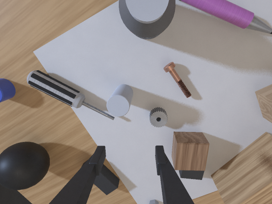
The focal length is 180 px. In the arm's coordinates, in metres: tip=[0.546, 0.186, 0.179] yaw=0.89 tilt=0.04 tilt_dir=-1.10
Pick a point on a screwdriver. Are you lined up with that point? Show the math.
Screwdriver: at (60, 91)
Spot straight below the gripper: (138, 100)
Error right in the image ≈ -0.100 m
Error up in the image ≈ 0.018 m
Image right, in the arm's axes = (cos(yaw), sin(yaw)) = (cos(0.89), sin(0.89)) = (0.629, 0.777)
Image up, in the arm's axes = (-sin(yaw), cos(yaw)) = (-0.777, 0.629)
Move = error right × image right + error up × image up = -0.100 × (0.629, 0.777) + 0.018 × (-0.777, 0.629) = (-0.077, -0.066) m
New position = tip + move = (0.546, 0.186) + (-0.077, -0.066) = (0.469, 0.120) m
Distance to move = √((-0.077)² + (-0.066)²) = 0.101 m
Lined up (within 0.02 m)? 0.101 ≥ 0.02, so no
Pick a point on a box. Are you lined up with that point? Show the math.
Box: at (106, 180)
Spot straight below the gripper: (138, 100)
Error right in the image ≈ -0.053 m
Error up in the image ≈ -0.129 m
Image right, in the arm's axes = (cos(yaw), sin(yaw)) = (cos(0.89), sin(0.89)) = (0.629, 0.777)
Image up, in the arm's axes = (-sin(yaw), cos(yaw)) = (-0.777, 0.629)
Move = error right × image right + error up × image up = -0.053 × (0.629, 0.777) + (-0.129) × (-0.777, 0.629) = (0.067, -0.122) m
New position = tip + move = (0.546, 0.186) + (0.067, -0.122) = (0.613, 0.064) m
Distance to move = √(0.067² + (-0.122)²) = 0.139 m
Lined up (within 0.02 m)? 0.139 ≥ 0.02, so no
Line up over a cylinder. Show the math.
Cylinder: at (120, 100)
Spot straight below the gripper: (138, 100)
Error right in the image ≈ -0.017 m
Error up in the image ≈ 0.017 m
Image right, in the arm's axes = (cos(yaw), sin(yaw)) = (cos(0.89), sin(0.89)) = (0.629, 0.777)
Image up, in the arm's axes = (-sin(yaw), cos(yaw)) = (-0.777, 0.629)
Move = error right × image right + error up × image up = -0.017 × (0.629, 0.777) + 0.017 × (-0.777, 0.629) = (-0.024, -0.003) m
New position = tip + move = (0.546, 0.186) + (-0.024, -0.003) = (0.522, 0.183) m
Distance to move = √((-0.024)² + (-0.003)²) = 0.024 m
Lined up already (within 0.02 m)? 0.024 ≥ 0.02, so no
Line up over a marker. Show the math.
Marker: at (231, 14)
Spot straight below the gripper: (138, 100)
Error right in the image ≈ 0.108 m
Error up in the image ≈ 0.107 m
Image right, in the arm's axes = (cos(yaw), sin(yaw)) = (cos(0.89), sin(0.89)) = (0.629, 0.777)
Image up, in the arm's axes = (-sin(yaw), cos(yaw)) = (-0.777, 0.629)
Move = error right × image right + error up × image up = 0.108 × (0.629, 0.777) + 0.107 × (-0.777, 0.629) = (-0.015, 0.151) m
New position = tip + move = (0.546, 0.186) + (-0.015, 0.151) = (0.531, 0.337) m
Distance to move = √((-0.015)² + 0.151²) = 0.152 m
Lined up already (within 0.02 m)? 0.152 ≥ 0.02, so no
